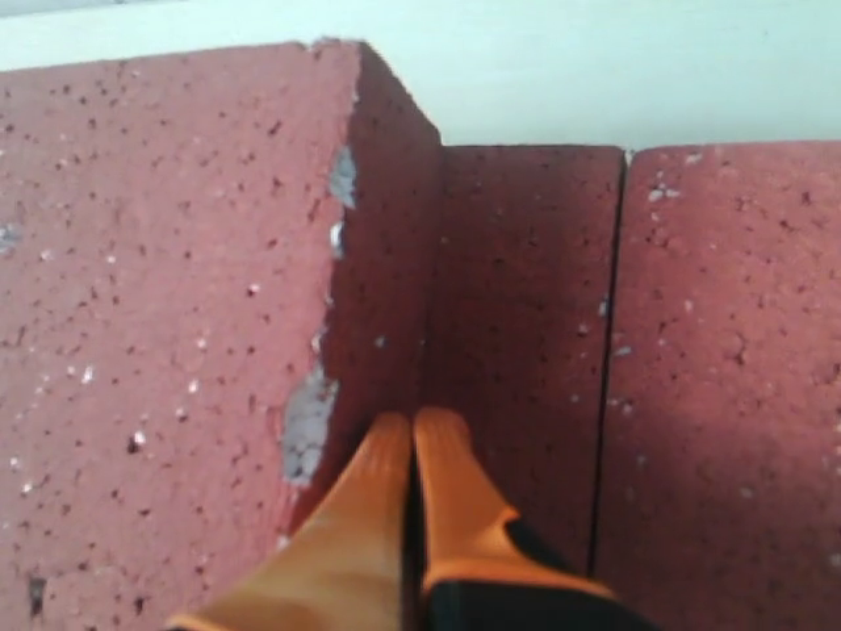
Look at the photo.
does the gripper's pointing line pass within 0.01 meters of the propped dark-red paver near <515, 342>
nope

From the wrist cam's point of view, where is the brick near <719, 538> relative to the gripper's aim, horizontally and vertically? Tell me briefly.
About 0.057 meters to the right and 0.015 meters down.

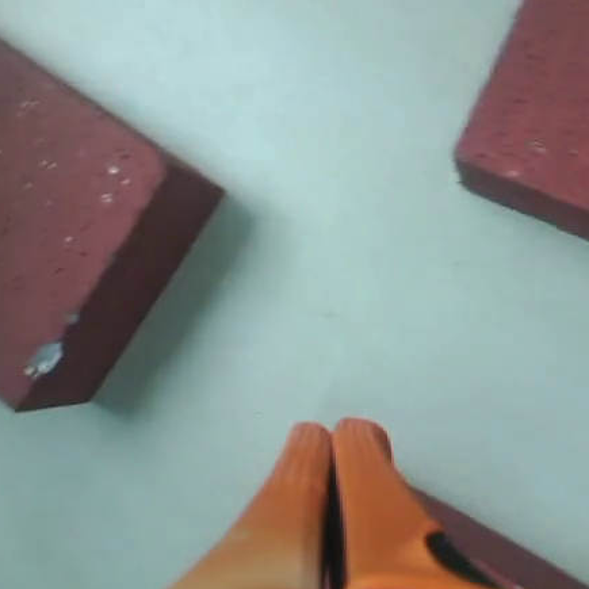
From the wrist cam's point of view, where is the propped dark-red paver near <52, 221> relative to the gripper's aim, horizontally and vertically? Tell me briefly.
About 0.111 meters to the left and 0.006 meters up.

